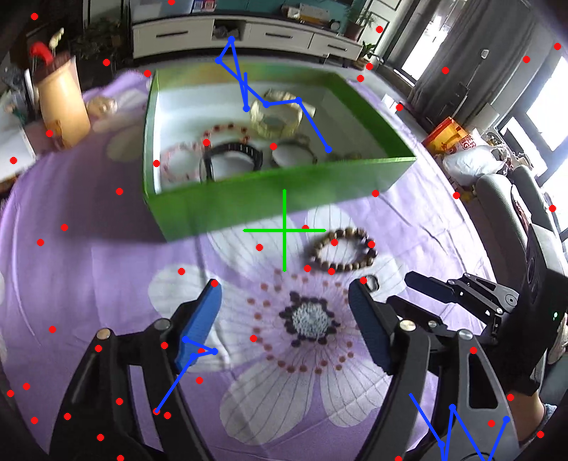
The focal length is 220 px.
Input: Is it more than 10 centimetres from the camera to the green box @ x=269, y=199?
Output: Yep.
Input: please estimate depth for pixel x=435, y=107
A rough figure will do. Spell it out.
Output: One hundred fifty-two centimetres.
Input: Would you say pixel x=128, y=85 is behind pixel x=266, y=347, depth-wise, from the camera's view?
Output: Yep.
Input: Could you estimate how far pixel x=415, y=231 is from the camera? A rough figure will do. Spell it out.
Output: Twenty-six centimetres.
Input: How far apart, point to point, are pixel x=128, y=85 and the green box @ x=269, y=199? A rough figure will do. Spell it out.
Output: Thirty-eight centimetres.
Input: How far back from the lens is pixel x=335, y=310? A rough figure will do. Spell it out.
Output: Nineteen centimetres.
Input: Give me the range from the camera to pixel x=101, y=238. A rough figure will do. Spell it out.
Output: Fifteen centimetres.
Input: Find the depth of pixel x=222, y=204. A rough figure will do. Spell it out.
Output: Fifteen centimetres.
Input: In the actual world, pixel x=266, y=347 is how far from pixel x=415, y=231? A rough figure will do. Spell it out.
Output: Twenty-four centimetres.
